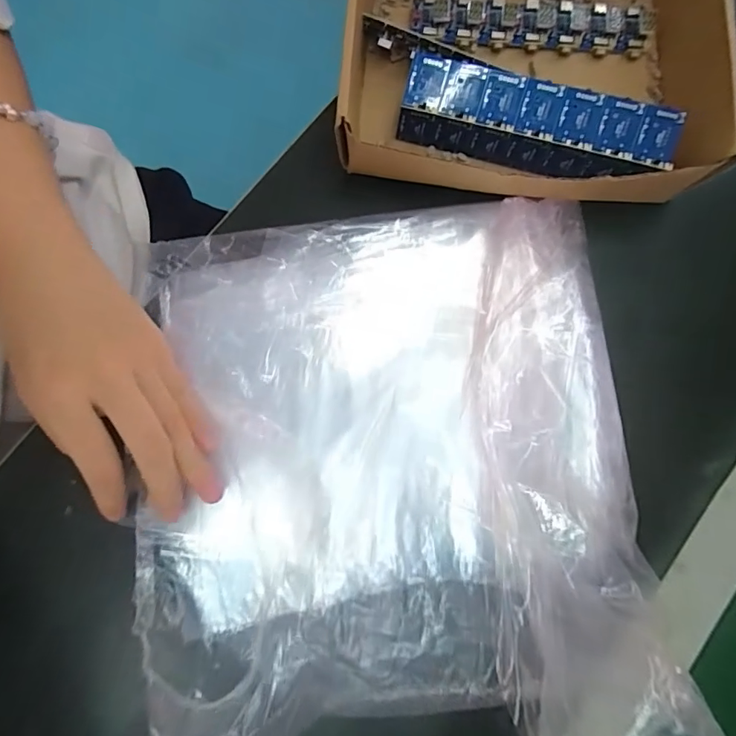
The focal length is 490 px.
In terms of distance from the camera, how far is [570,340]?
0.263m

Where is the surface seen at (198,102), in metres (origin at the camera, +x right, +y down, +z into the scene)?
(-0.791, -1.241, 2.033)

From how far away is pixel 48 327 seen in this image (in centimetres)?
21.5

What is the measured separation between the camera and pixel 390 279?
27.4 centimetres

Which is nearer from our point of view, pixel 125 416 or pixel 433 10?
pixel 125 416

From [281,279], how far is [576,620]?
21.7 cm

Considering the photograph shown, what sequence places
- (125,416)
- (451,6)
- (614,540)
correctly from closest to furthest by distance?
(125,416) → (614,540) → (451,6)

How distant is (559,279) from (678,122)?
0.340 feet

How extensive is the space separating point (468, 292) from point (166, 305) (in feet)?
0.563

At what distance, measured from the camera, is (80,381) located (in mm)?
218

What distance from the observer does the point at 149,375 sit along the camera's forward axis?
23.8 cm

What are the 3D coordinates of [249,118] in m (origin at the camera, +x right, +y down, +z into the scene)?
(-0.533, -1.131, 1.990)

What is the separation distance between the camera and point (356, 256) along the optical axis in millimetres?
275

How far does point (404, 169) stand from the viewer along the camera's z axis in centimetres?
25.7

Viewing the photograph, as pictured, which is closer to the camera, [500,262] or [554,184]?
[554,184]

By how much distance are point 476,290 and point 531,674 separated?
0.586 ft

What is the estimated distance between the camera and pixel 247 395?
0.268m

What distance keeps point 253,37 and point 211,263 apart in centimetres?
201.8

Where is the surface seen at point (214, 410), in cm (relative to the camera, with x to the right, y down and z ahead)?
(-8.3, 1.9, 26.4)

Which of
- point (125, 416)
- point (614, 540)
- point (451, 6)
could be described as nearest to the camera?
point (125, 416)

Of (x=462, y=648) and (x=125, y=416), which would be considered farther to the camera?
(x=462, y=648)

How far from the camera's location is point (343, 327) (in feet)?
0.895

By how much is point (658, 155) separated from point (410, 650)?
0.933 feet
